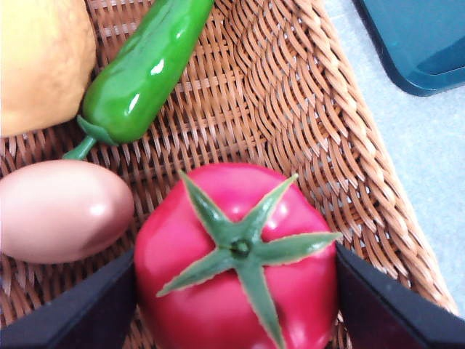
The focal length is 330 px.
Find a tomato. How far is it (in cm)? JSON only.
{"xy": [240, 291], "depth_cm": 10.3}
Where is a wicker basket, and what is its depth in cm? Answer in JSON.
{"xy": [290, 95], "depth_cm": 16.5}
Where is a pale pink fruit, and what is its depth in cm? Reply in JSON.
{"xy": [62, 211], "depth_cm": 13.2}
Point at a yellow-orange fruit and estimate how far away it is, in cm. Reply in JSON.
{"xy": [40, 61], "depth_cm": 13.5}
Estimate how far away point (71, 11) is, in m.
0.147
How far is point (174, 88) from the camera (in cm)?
17.6
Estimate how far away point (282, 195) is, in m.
0.116
